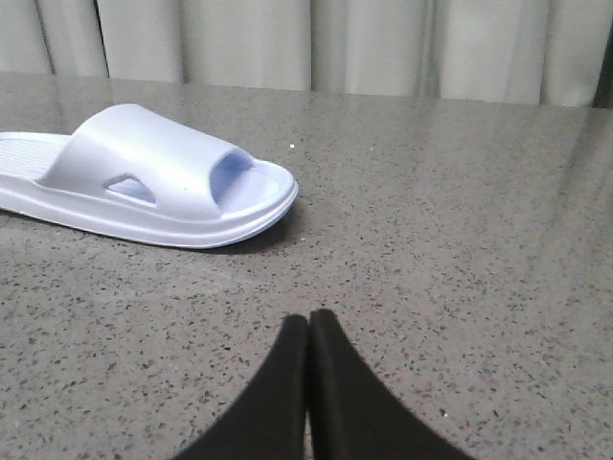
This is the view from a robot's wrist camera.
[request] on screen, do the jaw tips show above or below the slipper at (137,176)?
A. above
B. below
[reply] B
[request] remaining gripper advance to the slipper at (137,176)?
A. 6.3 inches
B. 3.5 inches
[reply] A
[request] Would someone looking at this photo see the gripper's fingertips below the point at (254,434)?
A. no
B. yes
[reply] A
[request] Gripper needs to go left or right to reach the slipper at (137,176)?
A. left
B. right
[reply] A
